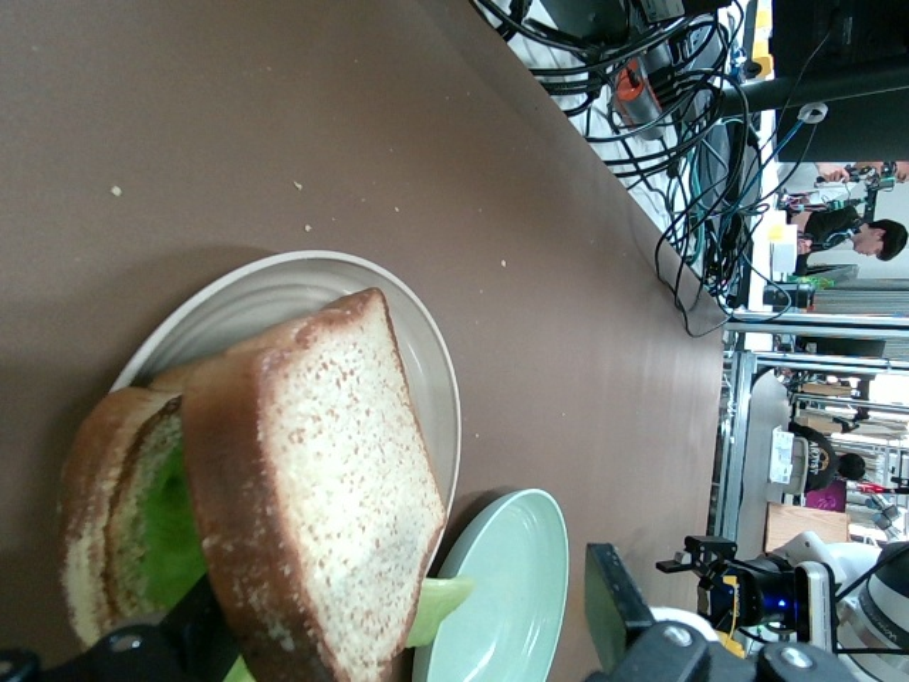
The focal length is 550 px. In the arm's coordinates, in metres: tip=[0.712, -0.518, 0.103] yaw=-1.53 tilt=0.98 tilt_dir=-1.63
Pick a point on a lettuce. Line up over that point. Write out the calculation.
Lettuce: pixel (168, 530)
Where the gripper would land: (395, 544)
Offset right in the image ≈ -0.046 m
Offset up in the image ≈ 0.012 m
Image right, in the arm's axes = (cos(yaw), sin(yaw)) = (cos(-1.53), sin(-1.53)) = (0.041, -0.999)
Image up, in the arm's axes = (-sin(yaw), cos(yaw)) = (0.999, 0.041)
Move = offset right × image right + offset up × image up = -0.046 × (0.041, -0.999) + 0.012 × (0.999, 0.041) = (0.010, 0.046) m
Goal = tip + move = (0.712, -0.518) + (0.010, 0.046) = (0.722, -0.472) m
Distance to move = √(0.010² + 0.046²) = 0.047 m
Lined up to begin with (within 0.02 m)? 0.047 ≥ 0.02, so no
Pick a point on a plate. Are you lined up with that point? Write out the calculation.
Plate: pixel (271, 282)
Where the gripper would land: (395, 544)
Offset right in the image ≈ 0.020 m (measured in the arm's xy plane; from this camera angle, the point appears left of the landing spot)
Offset up in the image ≈ 0.079 m
Image right, in the arm's axes = (cos(yaw), sin(yaw)) = (cos(-1.53), sin(-1.53)) = (0.041, -0.999)
Image up, in the arm's axes = (-sin(yaw), cos(yaw)) = (0.999, 0.041)
Move = offset right × image right + offset up × image up = 0.020 × (0.041, -0.999) + 0.079 × (0.999, 0.041) = (0.080, -0.017) m
Goal = tip + move = (0.712, -0.518) + (0.080, -0.017) = (0.792, -0.535) m
Distance to move = √(0.080² + (-0.017)²) = 0.082 m
Lined up (within 0.02 m)? 0.082 ≥ 0.02, so no
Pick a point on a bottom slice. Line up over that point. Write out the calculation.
Bottom slice: pixel (98, 498)
Where the gripper would land: (395, 544)
Offset right in the image ≈ -0.060 m
Offset up in the image ≈ 0.026 m
Image right, in the arm's axes = (cos(yaw), sin(yaw)) = (cos(-1.53), sin(-1.53)) = (0.041, -0.999)
Image up, in the arm's axes = (-sin(yaw), cos(yaw)) = (0.999, 0.041)
Move = offset right × image right + offset up × image up = -0.060 × (0.041, -0.999) + 0.026 × (0.999, 0.041) = (0.024, 0.061) m
Goal = tip + move = (0.712, -0.518) + (0.024, 0.061) = (0.736, -0.457) m
Distance to move = √(0.024² + 0.061²) = 0.066 m
Lined up to begin with (within 0.02 m)? 0.066 ≥ 0.02, so no
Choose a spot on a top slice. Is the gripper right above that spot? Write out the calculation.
Top slice: pixel (320, 498)
Where the gripper would land: (395, 544)
Offset right in the image ≈ -0.031 m
Offset up in the image ≈ 0.028 m
Image right, in the arm's axes = (cos(yaw), sin(yaw)) = (cos(-1.53), sin(-1.53)) = (0.041, -0.999)
Image up, in the arm's axes = (-sin(yaw), cos(yaw)) = (0.999, 0.041)
Move = offset right × image right + offset up × image up = -0.031 × (0.041, -0.999) + 0.028 × (0.999, 0.041) = (0.027, 0.032) m
Goal = tip + move = (0.712, -0.518) + (0.027, 0.032) = (0.739, -0.486) m
Distance to move = √(0.027² + 0.032²) = 0.042 m
Lined up (within 0.02 m)? 0.042 ≥ 0.02, so no
